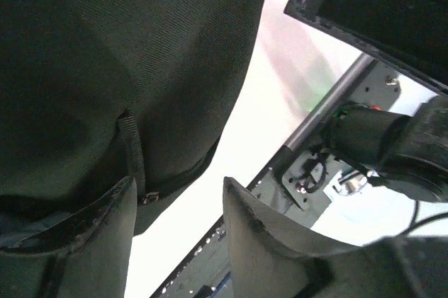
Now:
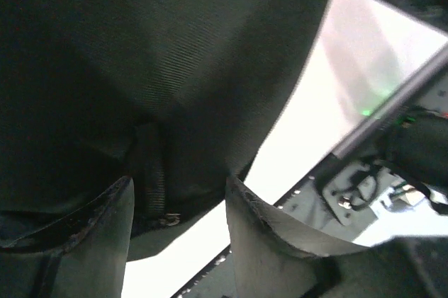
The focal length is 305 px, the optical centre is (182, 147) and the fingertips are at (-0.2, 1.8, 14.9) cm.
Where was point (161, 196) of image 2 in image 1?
[142, 178]
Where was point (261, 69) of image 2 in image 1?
[216, 68]
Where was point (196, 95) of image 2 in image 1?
[165, 92]
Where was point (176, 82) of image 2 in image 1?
[148, 82]
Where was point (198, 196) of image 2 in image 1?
[174, 175]
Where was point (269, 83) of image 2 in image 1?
[224, 80]
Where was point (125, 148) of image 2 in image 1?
[109, 138]
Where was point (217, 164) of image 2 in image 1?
[188, 148]
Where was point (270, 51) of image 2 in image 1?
[221, 54]
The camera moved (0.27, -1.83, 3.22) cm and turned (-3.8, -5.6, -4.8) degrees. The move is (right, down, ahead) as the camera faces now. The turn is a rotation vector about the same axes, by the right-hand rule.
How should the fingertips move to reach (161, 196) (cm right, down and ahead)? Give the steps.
Match in image 1: (142, 178)
Lens distortion: small
Without the rotation = (142, 178) rotated by (3.8, 5.6, 4.8) degrees = (171, 155)
Shift in y = 155 - 196 = -41 px
Pixels from centre = 155 - 147 = 8 px
Depth = (focal length * move down - pixels from centre * move ahead) / shift = (305 * (-1.83) - 8 * 3.22) / (-41) = (-558.15 - 25.76) / (-41) = -583.91 / (-41) = 14.2 cm
Right of the camera = (x - centre x) * depth / focal length = (161 - 182) * 14.2 / 305 = -1.0 cm
Down from the camera = (y - centre y) * depth / focal length = (196 - 147) * 14.2 / 305 = 2.3 cm
Offset = (right, down, depth) - fingertips = (-1.0, 2.3, 14.2) - (-0.2, 1.8, 14.9) = (-0.8, 0.5, -0.7) cm
Between the fingers? yes
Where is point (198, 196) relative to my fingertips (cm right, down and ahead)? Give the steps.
Match in image 1: (174, 175)
Lens distortion: small
Without the rotation = (174, 175) rotated by (3.8, 5.6, 4.8) degrees = (202, 155)
Shift in y = 155 - 196 = -41 px
Pixels from centre = 155 - 147 = 8 px
Depth = (focal length * move down - pixels from centre * move ahead) / shift = (305 * (-1.83) - 8 * 3.22) / (-41) = (-558.15 - 25.76) / (-41) = -583.91 / (-41) = 14.2 cm
Right of the camera = (x - centre x) * depth / focal length = (198 - 182) * 14.2 / 305 = 0.7 cm
Down from the camera = (y - centre y) * depth / focal length = (196 - 147) * 14.2 / 305 = 2.3 cm
Offset = (right, down, depth) - fingertips = (0.7, 2.3, 14.2) - (-0.2, 1.8, 14.9) = (0.9, 0.5, -0.7) cm
Between the fingers? yes
